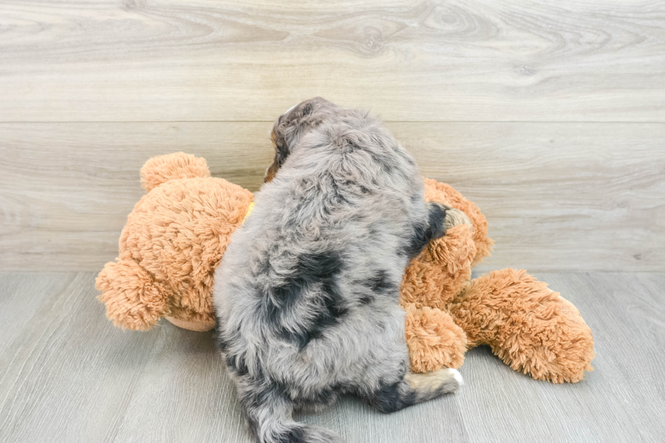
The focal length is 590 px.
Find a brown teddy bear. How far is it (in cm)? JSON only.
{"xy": [428, 285], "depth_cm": 52.5}
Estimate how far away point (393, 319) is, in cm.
46.2
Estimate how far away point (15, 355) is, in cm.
55.7
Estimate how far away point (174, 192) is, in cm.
51.1
